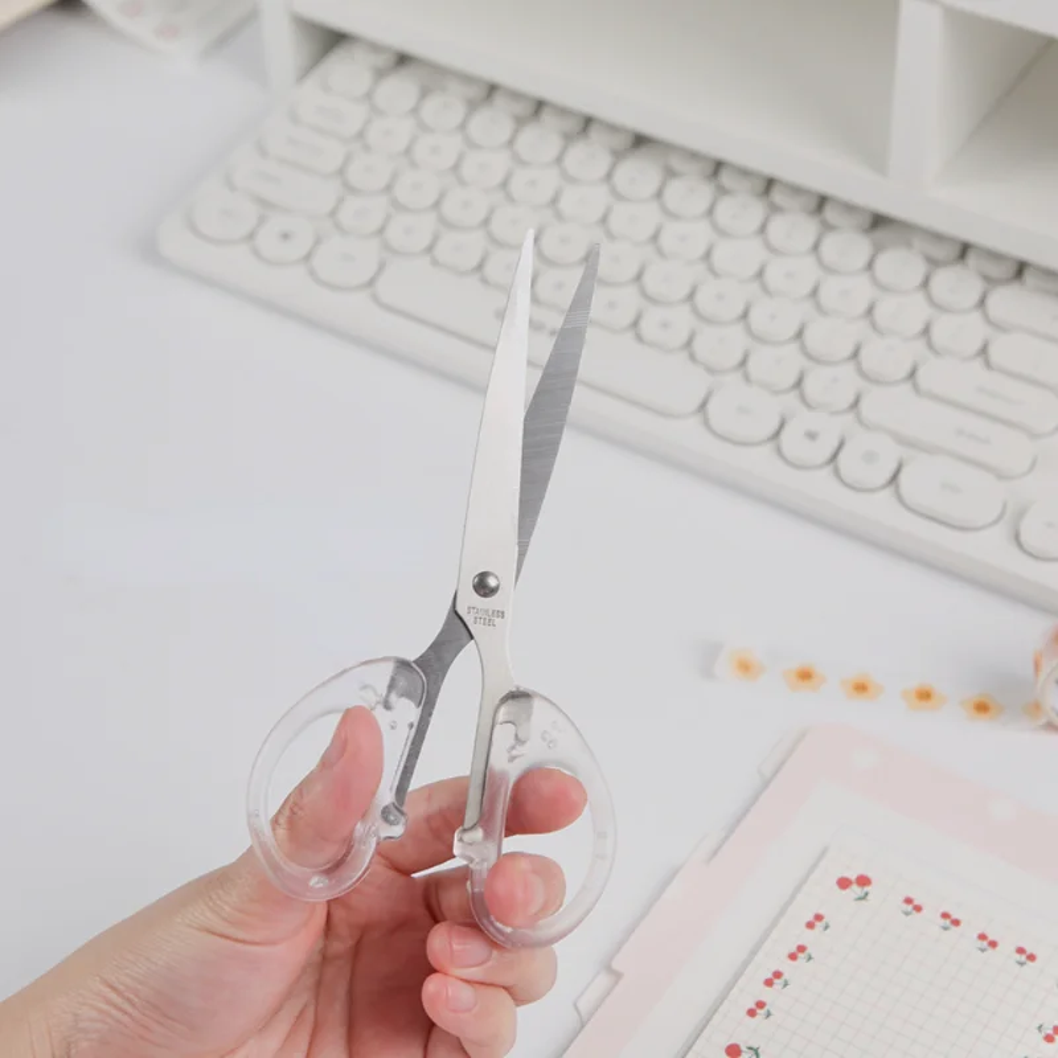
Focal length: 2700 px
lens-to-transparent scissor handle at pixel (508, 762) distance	62.0 cm
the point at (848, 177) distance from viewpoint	82.7 cm
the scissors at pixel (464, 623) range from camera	62.7 cm
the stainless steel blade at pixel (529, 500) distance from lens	64.1 cm
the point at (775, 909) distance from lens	71.5 cm
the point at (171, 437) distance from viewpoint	84.3 cm
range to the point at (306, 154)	90.7 cm
